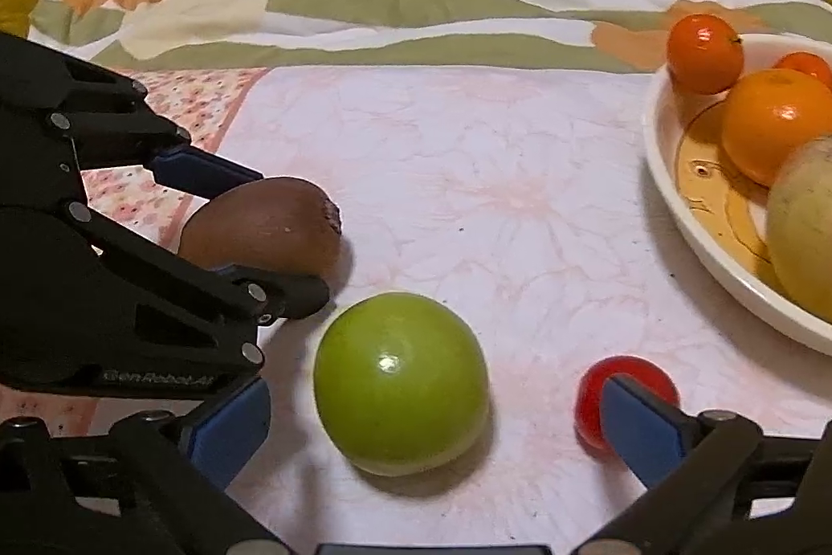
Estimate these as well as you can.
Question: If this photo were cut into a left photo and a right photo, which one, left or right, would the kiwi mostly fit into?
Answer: left

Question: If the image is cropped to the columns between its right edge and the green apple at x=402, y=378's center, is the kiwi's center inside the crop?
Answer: no

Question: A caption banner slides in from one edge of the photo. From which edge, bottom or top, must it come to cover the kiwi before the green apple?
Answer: top

